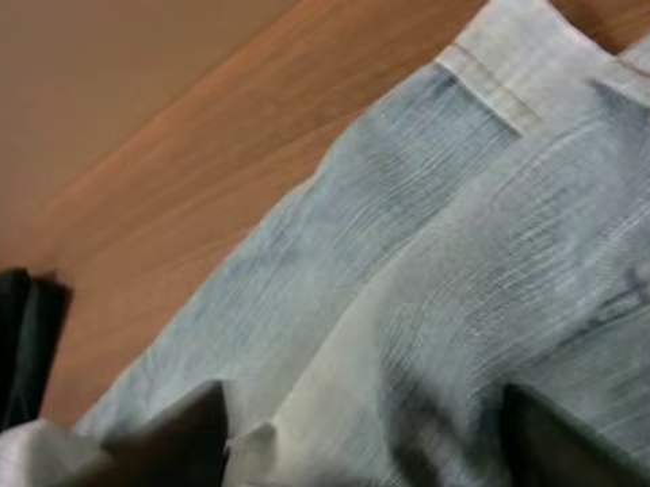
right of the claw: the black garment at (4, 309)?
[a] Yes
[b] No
b

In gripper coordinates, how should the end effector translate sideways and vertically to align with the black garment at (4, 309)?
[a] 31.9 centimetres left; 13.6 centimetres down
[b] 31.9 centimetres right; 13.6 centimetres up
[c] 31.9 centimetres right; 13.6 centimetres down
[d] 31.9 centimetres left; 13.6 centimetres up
a

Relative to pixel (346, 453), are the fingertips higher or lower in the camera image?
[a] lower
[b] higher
b

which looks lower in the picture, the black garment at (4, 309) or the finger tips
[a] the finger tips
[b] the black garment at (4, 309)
a

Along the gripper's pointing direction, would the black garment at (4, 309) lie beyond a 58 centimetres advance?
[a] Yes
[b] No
b

